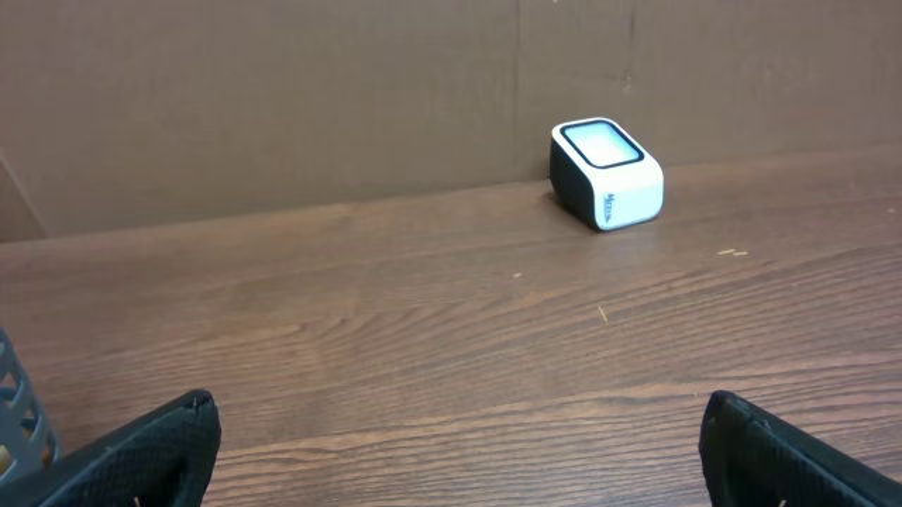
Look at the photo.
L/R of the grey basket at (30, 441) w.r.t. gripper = left
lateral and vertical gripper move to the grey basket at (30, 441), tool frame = 217 millimeters left and 118 millimeters down
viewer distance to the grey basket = 234 millimeters
